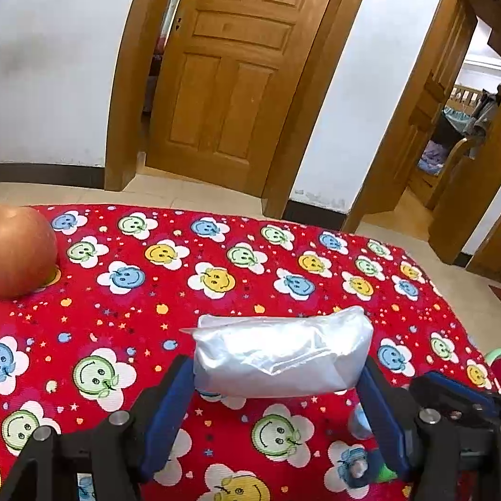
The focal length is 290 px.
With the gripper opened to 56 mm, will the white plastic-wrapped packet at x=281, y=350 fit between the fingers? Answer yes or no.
yes
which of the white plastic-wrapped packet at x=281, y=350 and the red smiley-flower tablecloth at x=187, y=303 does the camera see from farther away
the red smiley-flower tablecloth
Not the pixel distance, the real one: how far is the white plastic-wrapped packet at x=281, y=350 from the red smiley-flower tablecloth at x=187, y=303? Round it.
about 5 in
